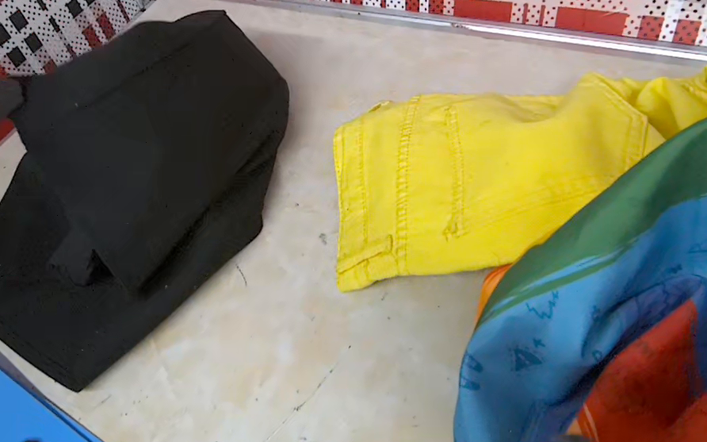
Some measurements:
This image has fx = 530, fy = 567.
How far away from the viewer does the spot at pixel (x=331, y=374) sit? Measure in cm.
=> 38.5 cm or so.
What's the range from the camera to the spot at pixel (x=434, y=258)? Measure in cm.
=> 36.6 cm or so.
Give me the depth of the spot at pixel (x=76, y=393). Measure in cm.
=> 40.8 cm or so.
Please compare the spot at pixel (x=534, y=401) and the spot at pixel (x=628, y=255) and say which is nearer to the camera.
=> It's the spot at pixel (x=628, y=255).
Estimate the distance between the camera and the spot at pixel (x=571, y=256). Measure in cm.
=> Roughly 23.1 cm from the viewpoint.
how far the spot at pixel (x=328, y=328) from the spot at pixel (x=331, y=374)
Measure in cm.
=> Approximately 3.4 cm.
